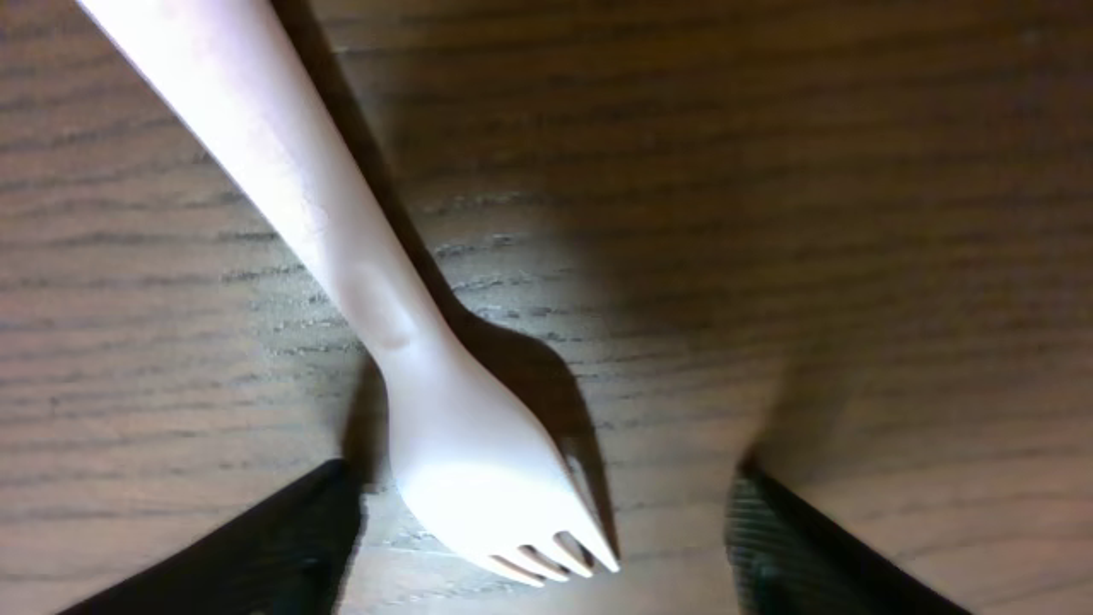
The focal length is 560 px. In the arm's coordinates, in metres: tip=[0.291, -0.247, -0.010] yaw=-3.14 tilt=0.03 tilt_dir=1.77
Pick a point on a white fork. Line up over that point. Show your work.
White fork: pixel (484, 479)
Going straight down, the gripper lands at: (540, 508)
Offset right in the image ≈ -0.009 m
Offset up in the image ≈ 0.013 m
Image right, in the arm's axes = (cos(yaw), sin(yaw)) = (cos(-3.14), sin(-3.14)) = (-1.000, -0.002)
Image up, in the arm's axes = (-sin(yaw), cos(yaw)) = (0.002, -1.000)
Move = offset right × image right + offset up × image up = -0.009 × (-1.000, -0.002) + 0.013 × (0.002, -1.000) = (0.009, -0.013) m
Target = tip + move = (0.291, -0.247) + (0.009, -0.013) = (0.300, -0.260) m
Distance to move = √(0.009² + (-0.013)²) = 0.016 m
Lined up to begin with (within 0.02 m)? 0.016 < 0.02, so yes
